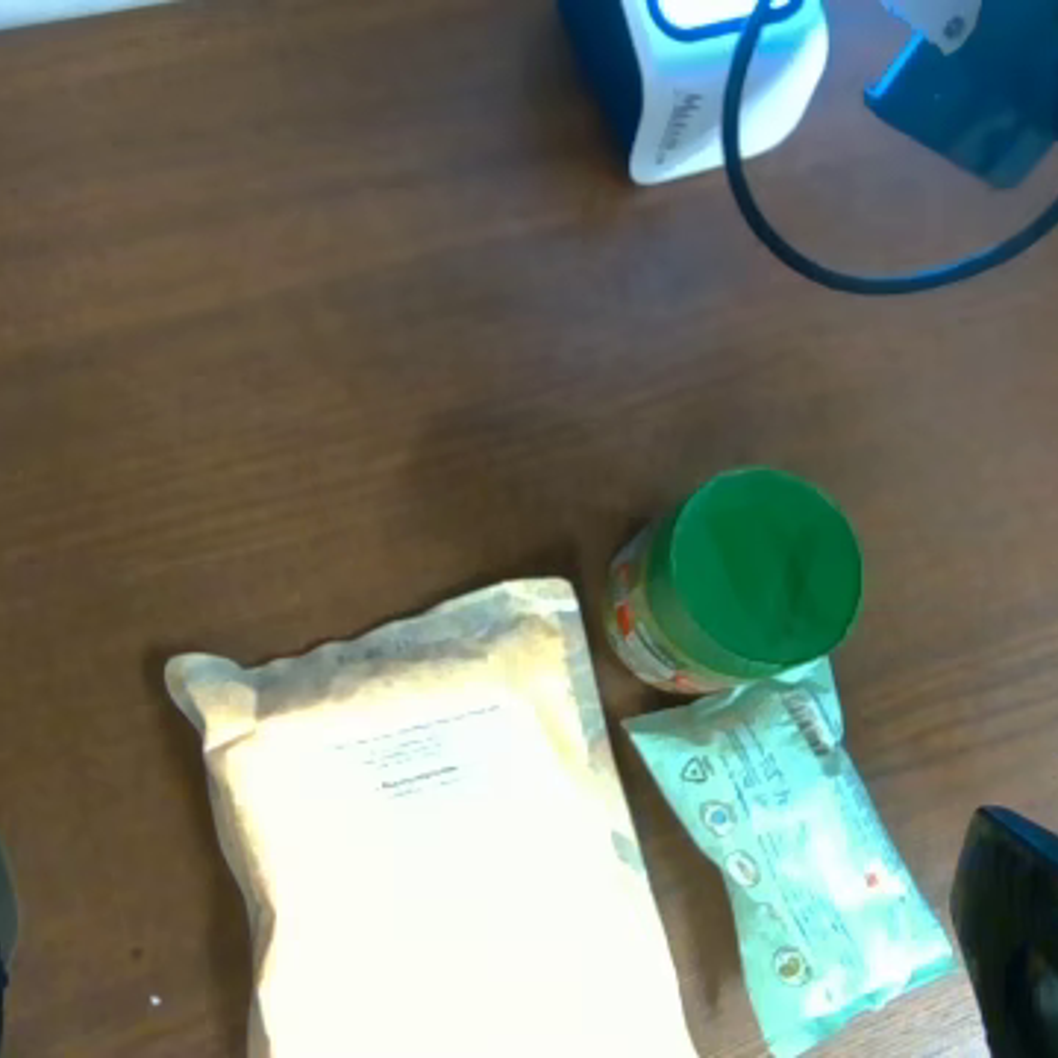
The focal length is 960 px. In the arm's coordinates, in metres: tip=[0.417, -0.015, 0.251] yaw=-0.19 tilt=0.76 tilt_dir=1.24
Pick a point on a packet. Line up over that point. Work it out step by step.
Packet: pixel (418, 797)
Spot straight below the gripper: (391, 833)
Offset right in the image: about 0.009 m
Offset up in the image: about 0.012 m
Image right, in the arm's axes = (cos(yaw), sin(yaw)) = (cos(-0.19), sin(-0.19)) = (0.982, -0.189)
Image up, in the arm's axes = (-sin(yaw), cos(yaw)) = (0.189, 0.982)
Move = offset right * image right + offset up * image up = 0.009 * (0.982, -0.189) + 0.012 * (0.189, 0.982) = (0.011, 0.010) m
New position = tip + move = (0.417, -0.015) + (0.011, 0.010) = (0.428, -0.005) m
Distance to move = sqrt(0.011^2 + 0.010^2) = 0.015 m
Lined up already (within 0.02 m)? 0.015 < 0.02, so yes
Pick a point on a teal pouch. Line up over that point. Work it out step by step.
Teal pouch: pixel (844, 941)
Spot straight below the gripper: (391, 833)
Offset right in the image: about 0.153 m
Offset up in the image: about -0.034 m
Image right, in the arm's axes = (cos(yaw), sin(yaw)) = (cos(-0.19), sin(-0.19)) = (0.982, -0.189)
Image up, in the arm's axes = (-sin(yaw), cos(yaw)) = (0.189, 0.982)
Move = offset right * image right + offset up * image up = 0.153 * (0.982, -0.189) + (-0.034) * (0.189, 0.982) = (0.144, -0.062) m
New position = tip + move = (0.417, -0.015) + (0.144, -0.062) = (0.561, -0.077) m
Distance to move = sqrt(0.144^2 + (-0.062)^2) = 0.157 m
Lined up already (within 0.02 m)? 0.157 >= 0.02, so no
